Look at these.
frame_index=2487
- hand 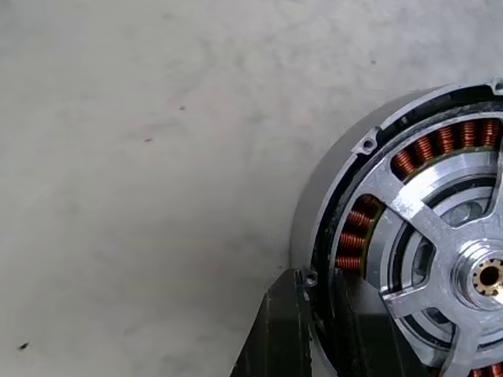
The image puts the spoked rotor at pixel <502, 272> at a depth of 3.8 in.
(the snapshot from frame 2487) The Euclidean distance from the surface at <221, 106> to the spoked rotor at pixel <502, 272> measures 2.9 in.
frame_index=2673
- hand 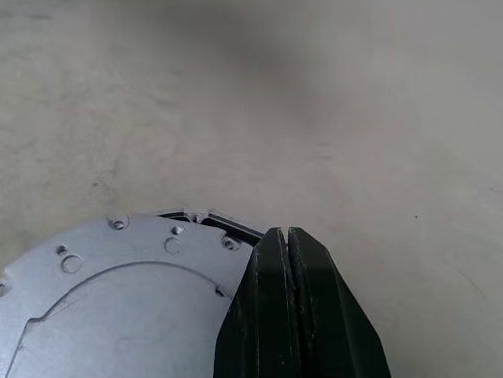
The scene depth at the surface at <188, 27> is 8.6 in.
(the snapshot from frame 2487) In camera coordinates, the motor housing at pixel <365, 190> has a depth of 3.7 in.
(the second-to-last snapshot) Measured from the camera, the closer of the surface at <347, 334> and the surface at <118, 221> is the surface at <347, 334>.
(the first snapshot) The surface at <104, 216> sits 4.0 in from the camera.
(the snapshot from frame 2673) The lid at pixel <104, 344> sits 3.3 in from the camera.
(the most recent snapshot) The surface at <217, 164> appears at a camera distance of 6.7 in.
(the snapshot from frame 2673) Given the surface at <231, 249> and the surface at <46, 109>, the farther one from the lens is the surface at <46, 109>.
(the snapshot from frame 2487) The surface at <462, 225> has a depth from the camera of 3.7 in.
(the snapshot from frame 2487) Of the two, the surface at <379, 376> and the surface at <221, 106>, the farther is the surface at <221, 106>.
